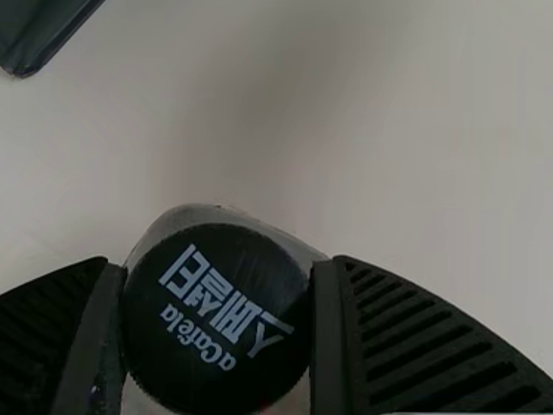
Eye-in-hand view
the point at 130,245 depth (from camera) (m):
0.284
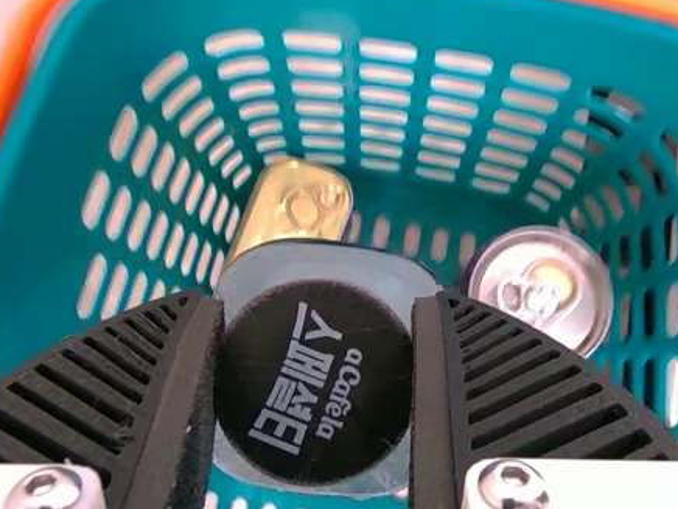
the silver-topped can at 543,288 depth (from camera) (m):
0.225
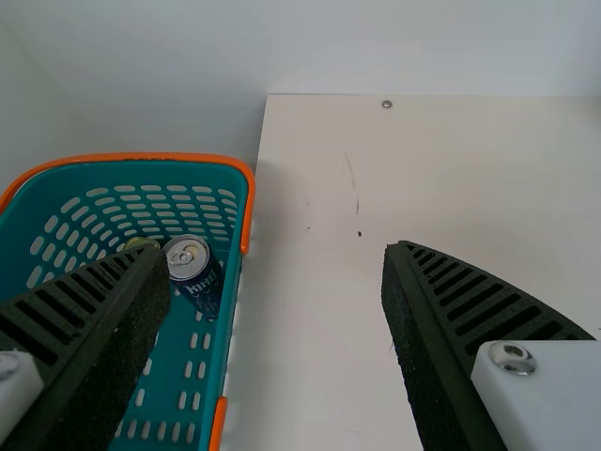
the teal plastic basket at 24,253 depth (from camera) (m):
0.390
